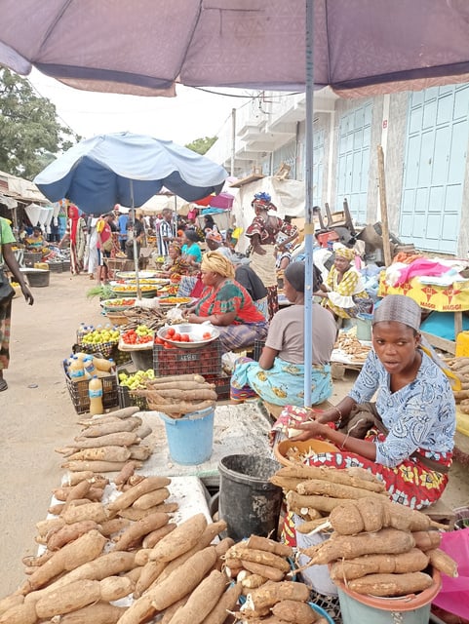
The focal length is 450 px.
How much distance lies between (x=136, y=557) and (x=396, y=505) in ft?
3.85

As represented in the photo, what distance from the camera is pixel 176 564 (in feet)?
6.40

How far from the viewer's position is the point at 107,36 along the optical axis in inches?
105

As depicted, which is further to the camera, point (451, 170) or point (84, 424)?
point (451, 170)

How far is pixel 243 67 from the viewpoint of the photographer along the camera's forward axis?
3.03 meters

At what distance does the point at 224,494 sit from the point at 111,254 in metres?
13.5

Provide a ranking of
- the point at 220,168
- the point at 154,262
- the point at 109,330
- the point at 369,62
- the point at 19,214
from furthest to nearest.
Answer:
the point at 19,214 → the point at 154,262 → the point at 220,168 → the point at 109,330 → the point at 369,62

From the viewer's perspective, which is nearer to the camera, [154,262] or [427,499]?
[427,499]

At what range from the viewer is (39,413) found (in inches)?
195

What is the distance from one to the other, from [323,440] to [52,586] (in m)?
1.45

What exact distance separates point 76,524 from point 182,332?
8.48ft

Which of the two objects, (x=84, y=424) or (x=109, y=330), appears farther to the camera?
(x=109, y=330)

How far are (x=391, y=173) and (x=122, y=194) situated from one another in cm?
580

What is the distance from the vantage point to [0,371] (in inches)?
224

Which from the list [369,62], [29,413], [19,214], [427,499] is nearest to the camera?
[427,499]

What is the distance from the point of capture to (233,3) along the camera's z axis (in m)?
2.62

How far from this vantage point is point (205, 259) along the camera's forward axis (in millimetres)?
5082

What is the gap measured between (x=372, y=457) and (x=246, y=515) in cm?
72

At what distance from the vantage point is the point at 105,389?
192 inches

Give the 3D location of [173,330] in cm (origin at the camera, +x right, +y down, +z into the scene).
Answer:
(-62, 18, 454)

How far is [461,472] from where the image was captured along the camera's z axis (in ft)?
12.7

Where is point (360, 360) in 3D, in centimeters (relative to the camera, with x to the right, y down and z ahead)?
(162, 62, 578)

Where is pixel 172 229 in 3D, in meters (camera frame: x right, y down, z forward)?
(-2.30, -3.03, 16.56)
